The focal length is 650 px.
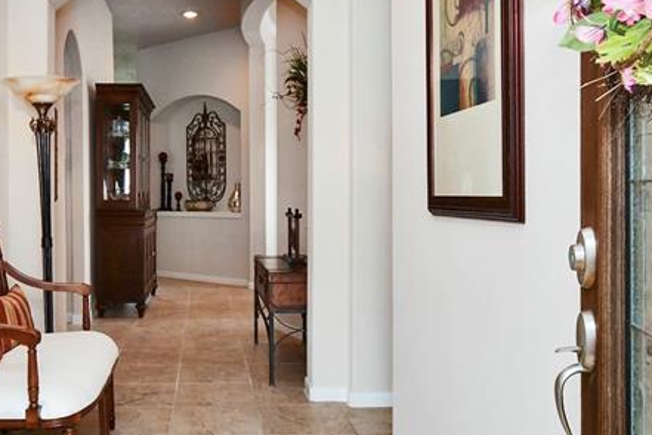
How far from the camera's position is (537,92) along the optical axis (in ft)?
5.54

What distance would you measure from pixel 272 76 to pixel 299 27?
84cm

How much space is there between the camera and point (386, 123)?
3720 millimetres

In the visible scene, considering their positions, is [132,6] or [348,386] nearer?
[348,386]

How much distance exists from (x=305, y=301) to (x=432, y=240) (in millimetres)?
1819

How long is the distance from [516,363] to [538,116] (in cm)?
63

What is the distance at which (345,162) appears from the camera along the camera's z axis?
3.74 metres

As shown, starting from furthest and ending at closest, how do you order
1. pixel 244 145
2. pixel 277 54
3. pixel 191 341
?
pixel 244 145
pixel 277 54
pixel 191 341

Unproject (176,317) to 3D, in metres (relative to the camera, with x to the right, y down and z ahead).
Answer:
(-1.48, 0.96, 6.19)

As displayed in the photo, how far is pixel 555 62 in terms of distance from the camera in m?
1.61

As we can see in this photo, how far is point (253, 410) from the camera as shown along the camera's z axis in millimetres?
3565

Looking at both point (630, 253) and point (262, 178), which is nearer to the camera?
point (630, 253)

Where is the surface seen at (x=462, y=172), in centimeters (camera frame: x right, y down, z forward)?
(40, -14, 210)

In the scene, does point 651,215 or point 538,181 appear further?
point 538,181

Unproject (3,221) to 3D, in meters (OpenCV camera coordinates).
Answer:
(-1.76, 0.02, 3.32)

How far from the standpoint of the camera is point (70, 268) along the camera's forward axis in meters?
5.09

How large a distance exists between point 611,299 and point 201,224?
8.04 m

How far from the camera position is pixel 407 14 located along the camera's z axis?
2.68m

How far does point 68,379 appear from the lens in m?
2.34

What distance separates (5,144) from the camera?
3295 mm

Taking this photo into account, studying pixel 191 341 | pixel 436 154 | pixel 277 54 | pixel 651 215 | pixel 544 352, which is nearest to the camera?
pixel 651 215

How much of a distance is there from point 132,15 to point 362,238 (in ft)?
16.9

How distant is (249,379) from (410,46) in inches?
96.1
